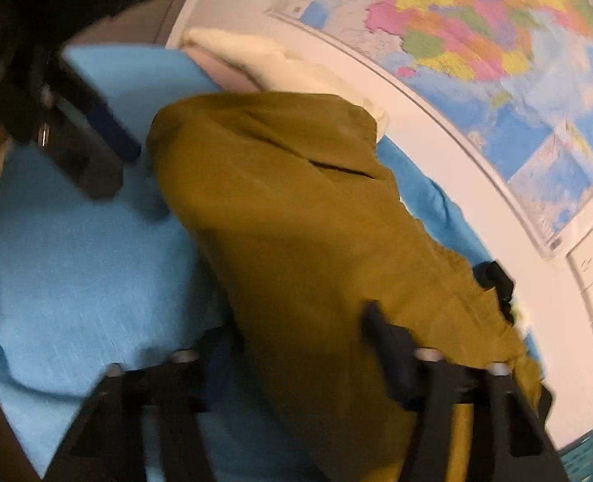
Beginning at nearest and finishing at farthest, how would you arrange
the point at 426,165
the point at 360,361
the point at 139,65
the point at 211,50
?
the point at 360,361, the point at 139,65, the point at 211,50, the point at 426,165

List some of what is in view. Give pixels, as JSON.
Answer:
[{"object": "large coloured wall map", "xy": [509, 61]}]

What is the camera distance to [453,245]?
38.6cm

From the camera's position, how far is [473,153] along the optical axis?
345mm

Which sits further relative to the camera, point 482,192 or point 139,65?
point 482,192

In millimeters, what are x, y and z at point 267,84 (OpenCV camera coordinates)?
(-39, -204, 286)

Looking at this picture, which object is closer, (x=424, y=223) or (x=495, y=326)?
(x=495, y=326)

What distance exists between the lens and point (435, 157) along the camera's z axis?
1.309 ft

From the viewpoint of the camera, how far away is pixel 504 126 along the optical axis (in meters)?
0.289

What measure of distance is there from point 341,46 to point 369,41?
0.245 feet

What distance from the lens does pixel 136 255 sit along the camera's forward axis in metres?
0.121

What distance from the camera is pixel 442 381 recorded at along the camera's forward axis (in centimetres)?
6.1

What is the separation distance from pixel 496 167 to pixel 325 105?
0.317m

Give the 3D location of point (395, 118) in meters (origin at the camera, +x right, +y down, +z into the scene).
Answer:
(0.193, -0.243, 0.434)

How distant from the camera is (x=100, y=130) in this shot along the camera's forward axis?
0.091 meters

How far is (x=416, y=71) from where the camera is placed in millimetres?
372

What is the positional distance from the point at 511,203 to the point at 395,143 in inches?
9.82

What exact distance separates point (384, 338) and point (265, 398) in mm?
64
